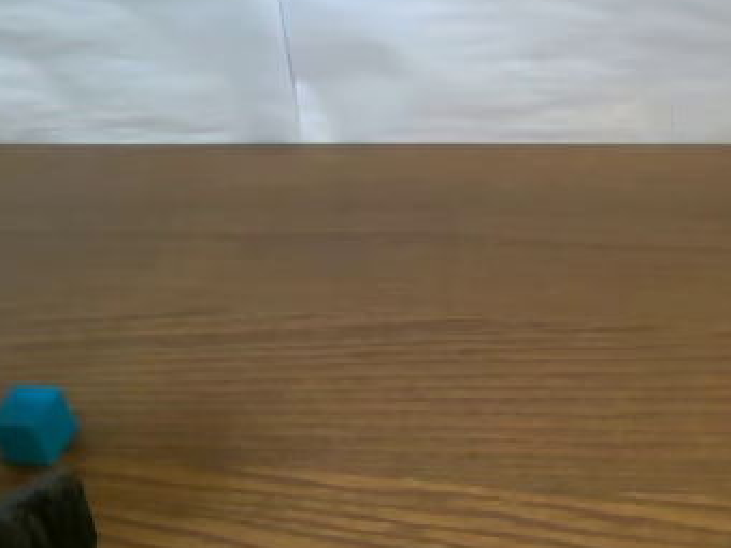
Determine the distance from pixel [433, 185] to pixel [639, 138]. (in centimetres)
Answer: roughly 18.9 cm
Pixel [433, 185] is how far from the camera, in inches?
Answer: roughly 22.4 in
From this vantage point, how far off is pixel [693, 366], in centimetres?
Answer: roughly 35.8 cm
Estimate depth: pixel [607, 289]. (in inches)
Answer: roughly 16.7 in
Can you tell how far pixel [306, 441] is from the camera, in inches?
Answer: roughly 13.7 in
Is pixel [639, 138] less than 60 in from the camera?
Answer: yes
